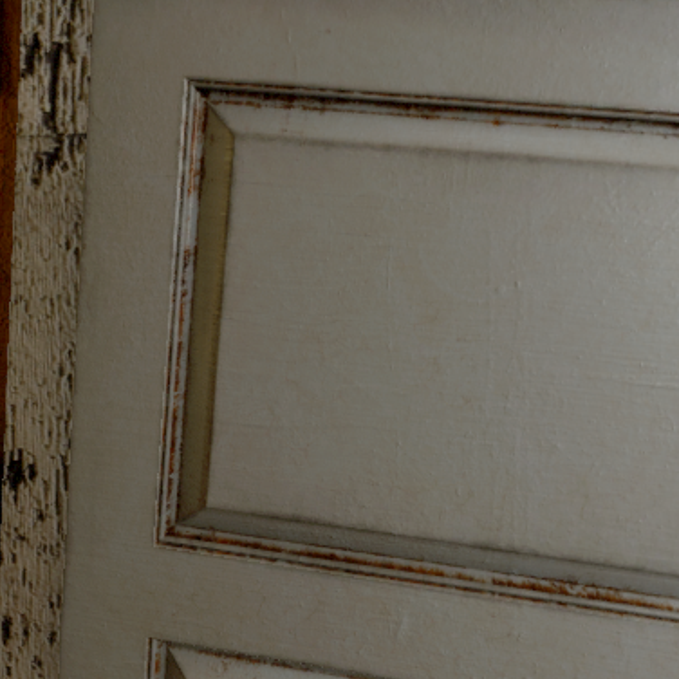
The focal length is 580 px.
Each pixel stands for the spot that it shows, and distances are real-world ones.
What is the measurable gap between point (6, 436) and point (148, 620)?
0.36 meters

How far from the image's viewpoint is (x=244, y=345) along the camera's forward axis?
0.84 metres

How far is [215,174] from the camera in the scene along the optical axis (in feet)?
2.59

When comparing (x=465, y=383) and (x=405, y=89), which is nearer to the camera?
(x=405, y=89)

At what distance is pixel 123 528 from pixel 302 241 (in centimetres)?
52

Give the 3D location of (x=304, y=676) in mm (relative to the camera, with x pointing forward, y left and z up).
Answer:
(978, 59, -505)

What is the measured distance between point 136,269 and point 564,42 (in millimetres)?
662

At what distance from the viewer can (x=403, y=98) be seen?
75 centimetres

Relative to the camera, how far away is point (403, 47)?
731 mm

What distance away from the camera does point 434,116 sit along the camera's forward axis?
77 centimetres

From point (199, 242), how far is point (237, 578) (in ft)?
1.66

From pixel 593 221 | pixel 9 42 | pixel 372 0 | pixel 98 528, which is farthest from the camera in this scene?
pixel 9 42

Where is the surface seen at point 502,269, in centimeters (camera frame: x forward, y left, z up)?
(80, -22, 10)

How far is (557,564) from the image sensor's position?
903 millimetres

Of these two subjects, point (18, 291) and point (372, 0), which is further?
point (18, 291)

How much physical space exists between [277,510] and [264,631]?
192 millimetres

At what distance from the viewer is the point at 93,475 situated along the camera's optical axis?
35.3 inches

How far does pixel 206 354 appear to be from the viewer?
852 millimetres

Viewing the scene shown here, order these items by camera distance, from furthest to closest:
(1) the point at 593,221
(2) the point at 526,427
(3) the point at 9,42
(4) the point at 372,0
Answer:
(3) the point at 9,42 > (2) the point at 526,427 > (1) the point at 593,221 > (4) the point at 372,0

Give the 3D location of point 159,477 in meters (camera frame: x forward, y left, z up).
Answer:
(0.89, 0.27, -0.20)

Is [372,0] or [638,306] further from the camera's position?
[638,306]

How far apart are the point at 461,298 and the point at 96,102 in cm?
59

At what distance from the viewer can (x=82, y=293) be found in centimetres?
83
